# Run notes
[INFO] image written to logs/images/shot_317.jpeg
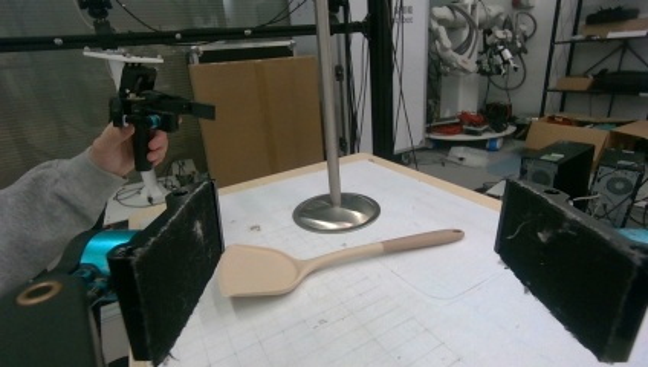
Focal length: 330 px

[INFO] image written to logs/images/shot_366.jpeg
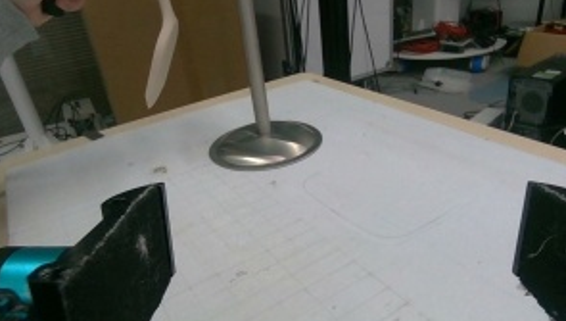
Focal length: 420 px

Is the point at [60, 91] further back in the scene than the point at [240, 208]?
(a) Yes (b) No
a
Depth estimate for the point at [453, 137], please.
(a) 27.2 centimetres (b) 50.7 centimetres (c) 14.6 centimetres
b
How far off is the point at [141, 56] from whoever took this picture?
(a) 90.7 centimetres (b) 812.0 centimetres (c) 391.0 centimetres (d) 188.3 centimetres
d
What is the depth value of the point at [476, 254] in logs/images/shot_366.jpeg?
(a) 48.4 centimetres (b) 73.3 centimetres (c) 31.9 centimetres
c
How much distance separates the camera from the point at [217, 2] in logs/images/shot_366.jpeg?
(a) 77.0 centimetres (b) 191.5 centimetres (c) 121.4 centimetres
b
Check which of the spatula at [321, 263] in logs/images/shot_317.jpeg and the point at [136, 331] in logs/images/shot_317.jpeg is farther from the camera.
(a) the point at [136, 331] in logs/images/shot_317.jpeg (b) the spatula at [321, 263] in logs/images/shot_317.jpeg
b
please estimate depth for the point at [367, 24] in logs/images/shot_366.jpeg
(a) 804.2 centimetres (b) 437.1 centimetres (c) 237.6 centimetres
c
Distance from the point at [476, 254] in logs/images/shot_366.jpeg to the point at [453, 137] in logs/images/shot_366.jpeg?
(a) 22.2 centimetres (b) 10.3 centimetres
a
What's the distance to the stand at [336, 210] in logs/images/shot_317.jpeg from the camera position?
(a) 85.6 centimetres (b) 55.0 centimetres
b
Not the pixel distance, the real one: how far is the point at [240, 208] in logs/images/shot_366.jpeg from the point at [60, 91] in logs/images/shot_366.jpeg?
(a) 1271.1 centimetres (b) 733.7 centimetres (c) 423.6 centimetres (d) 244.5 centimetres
d
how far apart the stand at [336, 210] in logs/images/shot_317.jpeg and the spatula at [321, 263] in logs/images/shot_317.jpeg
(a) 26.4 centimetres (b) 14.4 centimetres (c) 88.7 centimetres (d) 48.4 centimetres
b
